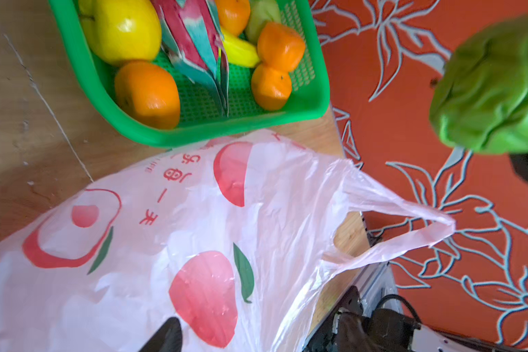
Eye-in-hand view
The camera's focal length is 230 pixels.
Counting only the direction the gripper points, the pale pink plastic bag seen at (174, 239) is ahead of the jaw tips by 6.3 cm.
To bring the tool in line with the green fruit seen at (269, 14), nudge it right.
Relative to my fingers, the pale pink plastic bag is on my left.
